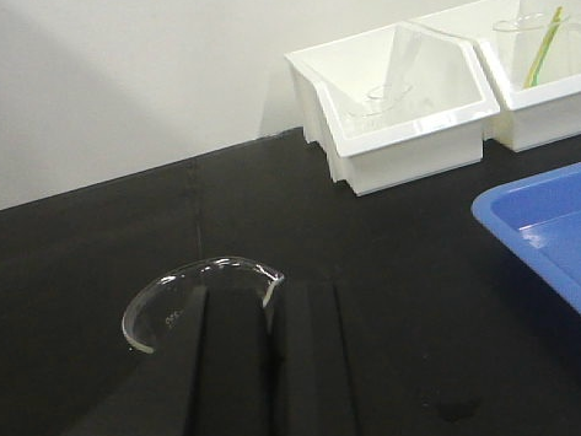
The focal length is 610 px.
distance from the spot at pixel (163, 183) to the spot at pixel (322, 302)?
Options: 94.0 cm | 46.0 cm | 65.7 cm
65.7 cm
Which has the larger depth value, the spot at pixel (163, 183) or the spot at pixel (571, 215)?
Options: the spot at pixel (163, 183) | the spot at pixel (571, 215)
the spot at pixel (163, 183)
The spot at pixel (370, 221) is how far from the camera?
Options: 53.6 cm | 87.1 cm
53.6 cm
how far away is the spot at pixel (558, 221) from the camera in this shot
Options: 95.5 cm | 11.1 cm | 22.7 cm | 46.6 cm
46.6 cm
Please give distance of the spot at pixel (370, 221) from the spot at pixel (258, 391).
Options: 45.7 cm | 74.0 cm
45.7 cm
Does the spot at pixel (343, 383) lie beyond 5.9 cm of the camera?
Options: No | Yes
Yes
